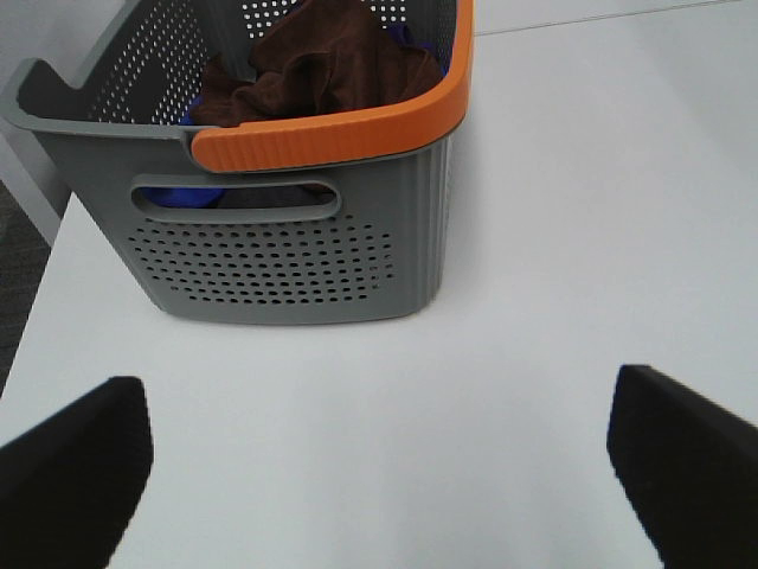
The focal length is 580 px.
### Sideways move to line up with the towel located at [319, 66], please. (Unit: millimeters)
left 44 millimeters

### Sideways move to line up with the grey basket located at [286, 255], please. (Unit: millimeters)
left 53 millimeters

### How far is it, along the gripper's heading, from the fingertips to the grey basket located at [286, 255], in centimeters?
around 23.9 centimeters

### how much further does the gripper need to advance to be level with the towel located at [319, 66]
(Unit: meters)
around 0.431 meters

